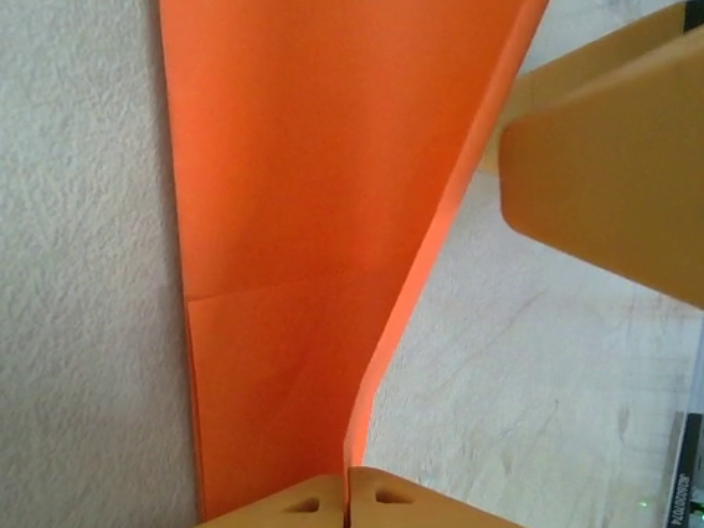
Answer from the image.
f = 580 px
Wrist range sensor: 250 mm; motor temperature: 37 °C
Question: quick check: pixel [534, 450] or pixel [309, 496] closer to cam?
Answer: pixel [309, 496]

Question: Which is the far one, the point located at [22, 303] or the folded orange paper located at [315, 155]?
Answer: the folded orange paper

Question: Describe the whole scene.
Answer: A bright orange folded sheet runs from the top of the view down to a pair of yellowish gripper tips. A textured pale grey surface is on the left, and a pale, streaky surface is on the right. A large yellow-orange part juts in from the right, with a dark strip bearing pale lettering below it.

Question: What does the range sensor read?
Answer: The wrist range sensor reads 250 mm.

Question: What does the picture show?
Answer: A close-up from a gripper's camera shows a folded orange sheet with its edge between two yellowish gripper tips.

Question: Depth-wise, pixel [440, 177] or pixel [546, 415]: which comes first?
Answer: pixel [440, 177]

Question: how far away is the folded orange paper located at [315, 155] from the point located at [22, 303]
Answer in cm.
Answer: 4.8 cm

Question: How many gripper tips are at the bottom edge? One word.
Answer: Two

